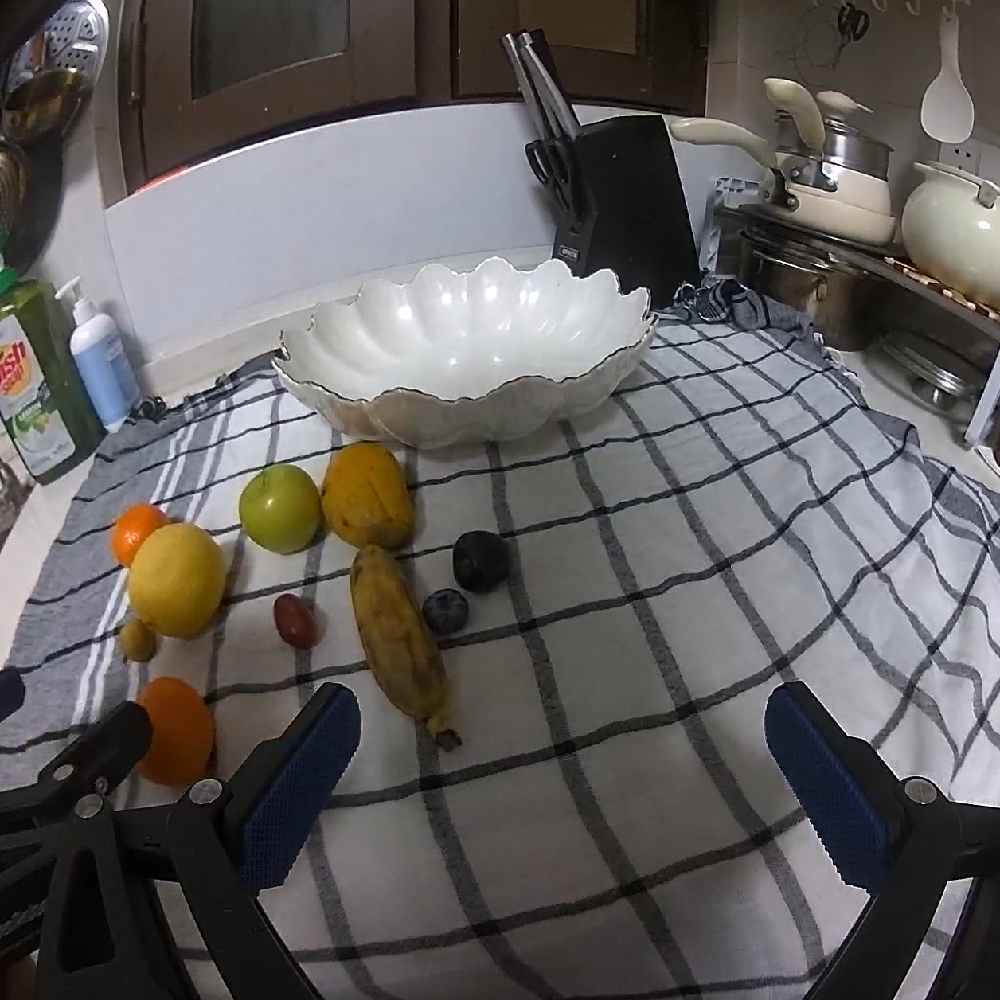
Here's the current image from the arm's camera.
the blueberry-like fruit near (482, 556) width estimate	3 cm
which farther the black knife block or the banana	The black knife block
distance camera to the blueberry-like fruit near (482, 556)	22 cm
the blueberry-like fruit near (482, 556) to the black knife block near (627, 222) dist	39 cm
